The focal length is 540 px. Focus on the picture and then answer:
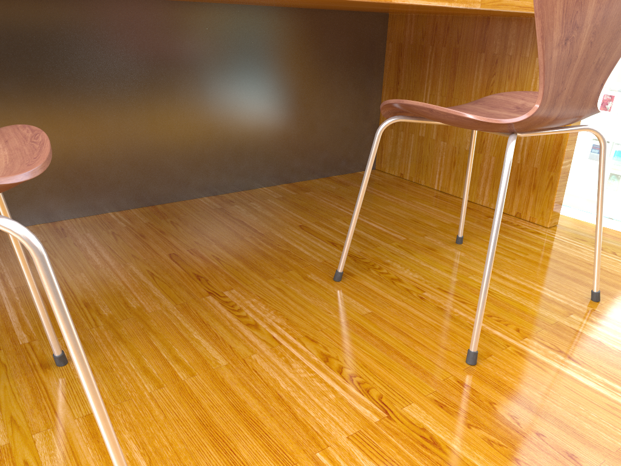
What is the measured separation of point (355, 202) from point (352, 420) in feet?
3.23

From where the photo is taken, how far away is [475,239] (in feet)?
4.70

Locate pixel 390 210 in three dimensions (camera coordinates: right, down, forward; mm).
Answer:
(242, -67, 1621)

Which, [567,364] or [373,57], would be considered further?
[373,57]

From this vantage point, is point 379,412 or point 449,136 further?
point 449,136

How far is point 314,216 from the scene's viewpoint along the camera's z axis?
155 centimetres

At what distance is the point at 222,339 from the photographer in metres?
0.94

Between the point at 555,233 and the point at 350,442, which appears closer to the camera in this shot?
the point at 350,442

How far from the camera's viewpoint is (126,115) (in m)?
1.45

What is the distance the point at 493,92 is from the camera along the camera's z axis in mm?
1592

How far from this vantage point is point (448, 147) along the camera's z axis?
5.79ft

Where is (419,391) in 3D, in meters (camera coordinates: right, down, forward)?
(0.17, 0.24, 0.83)

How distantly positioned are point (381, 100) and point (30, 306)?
4.56 ft

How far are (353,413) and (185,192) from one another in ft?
3.38

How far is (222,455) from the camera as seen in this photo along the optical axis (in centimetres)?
69

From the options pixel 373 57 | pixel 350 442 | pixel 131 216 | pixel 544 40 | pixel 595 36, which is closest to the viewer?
pixel 350 442

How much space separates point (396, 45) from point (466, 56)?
30 centimetres

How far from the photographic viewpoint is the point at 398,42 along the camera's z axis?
1.86 meters

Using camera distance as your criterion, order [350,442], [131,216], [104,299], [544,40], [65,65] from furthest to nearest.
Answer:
[131,216], [65,65], [104,299], [544,40], [350,442]

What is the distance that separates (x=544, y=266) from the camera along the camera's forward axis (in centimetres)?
128

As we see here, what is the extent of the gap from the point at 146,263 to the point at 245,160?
0.61 meters

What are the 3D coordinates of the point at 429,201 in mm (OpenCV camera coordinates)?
(382, -102, 1725)

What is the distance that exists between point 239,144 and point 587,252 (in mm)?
1032
